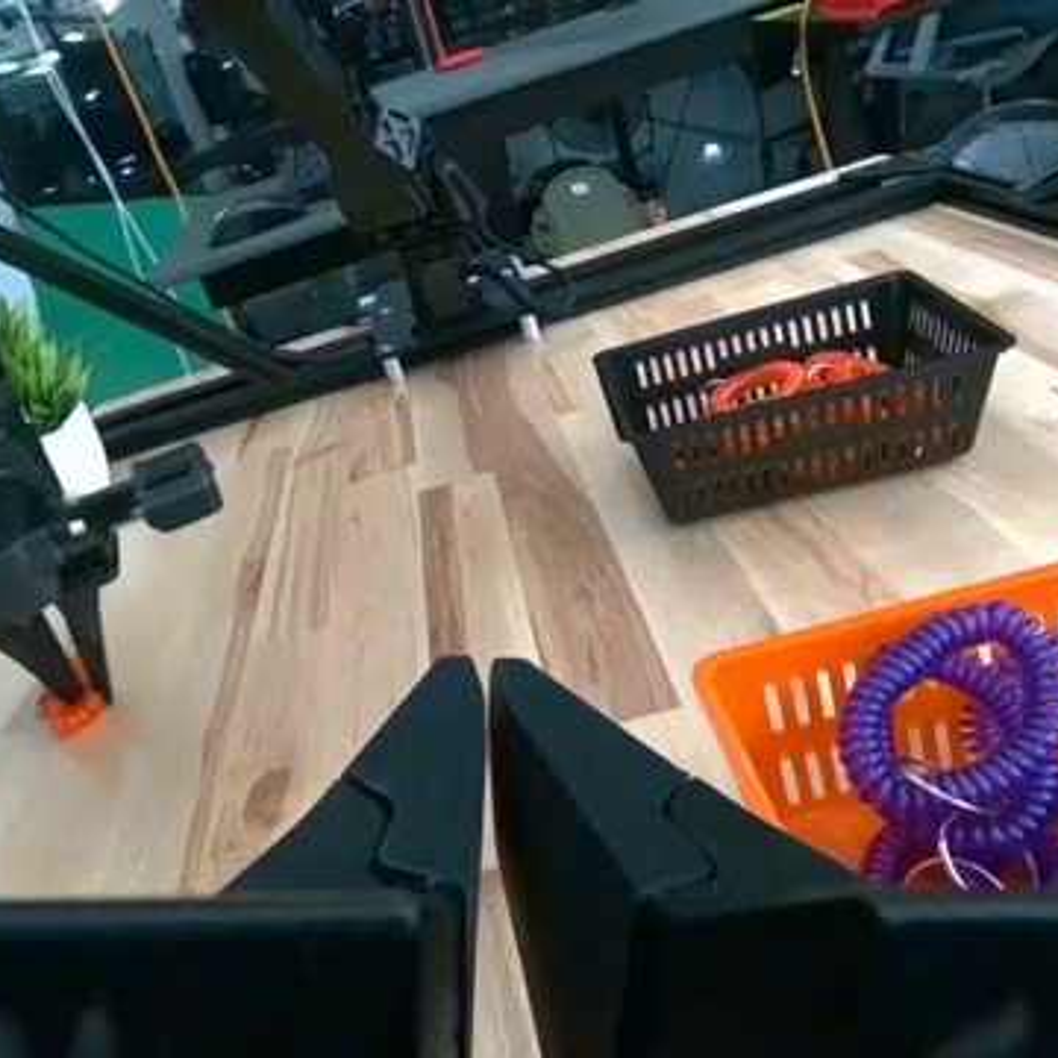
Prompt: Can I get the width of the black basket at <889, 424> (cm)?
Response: The black basket at <889, 424>: about 15.2 cm.

